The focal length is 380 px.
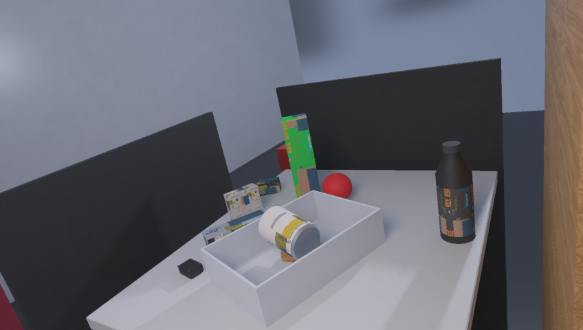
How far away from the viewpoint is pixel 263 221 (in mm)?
749

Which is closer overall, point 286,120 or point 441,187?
point 441,187

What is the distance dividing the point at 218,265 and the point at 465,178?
1.520 feet

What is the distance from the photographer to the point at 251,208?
0.999 m

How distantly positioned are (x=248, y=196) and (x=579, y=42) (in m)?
0.829

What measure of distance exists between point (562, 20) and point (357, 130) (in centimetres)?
83.6

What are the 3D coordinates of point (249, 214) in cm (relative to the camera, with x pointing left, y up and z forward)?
(10.1, -12.1, 92.1)

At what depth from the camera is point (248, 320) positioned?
626mm

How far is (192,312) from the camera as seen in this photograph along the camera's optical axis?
67.6 cm

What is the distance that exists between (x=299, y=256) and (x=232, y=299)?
0.144 metres

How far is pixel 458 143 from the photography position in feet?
2.206

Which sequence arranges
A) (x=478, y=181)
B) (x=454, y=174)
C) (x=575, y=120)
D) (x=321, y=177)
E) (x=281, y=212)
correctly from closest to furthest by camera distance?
(x=575, y=120), (x=454, y=174), (x=281, y=212), (x=478, y=181), (x=321, y=177)

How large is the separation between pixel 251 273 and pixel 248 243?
7.0 cm

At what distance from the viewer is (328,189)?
3.130ft

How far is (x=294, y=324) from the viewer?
598 millimetres

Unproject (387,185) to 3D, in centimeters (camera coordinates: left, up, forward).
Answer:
(-25.7, -5.6, 101.7)

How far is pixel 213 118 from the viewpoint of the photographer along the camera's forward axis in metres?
1.406

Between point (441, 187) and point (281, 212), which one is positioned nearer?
point (441, 187)

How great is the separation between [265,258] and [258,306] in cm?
19.8

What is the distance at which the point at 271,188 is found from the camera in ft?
3.672

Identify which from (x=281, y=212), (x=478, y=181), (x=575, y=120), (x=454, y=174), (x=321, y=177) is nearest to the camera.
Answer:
(x=575, y=120)

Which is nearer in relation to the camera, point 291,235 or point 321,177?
point 291,235

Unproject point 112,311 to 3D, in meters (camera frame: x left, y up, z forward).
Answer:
(0.344, -0.280, 0.729)
